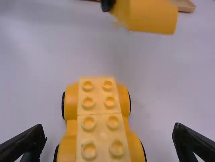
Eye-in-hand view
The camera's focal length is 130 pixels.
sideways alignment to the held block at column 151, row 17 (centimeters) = right by 2
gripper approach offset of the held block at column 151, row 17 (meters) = 0.01
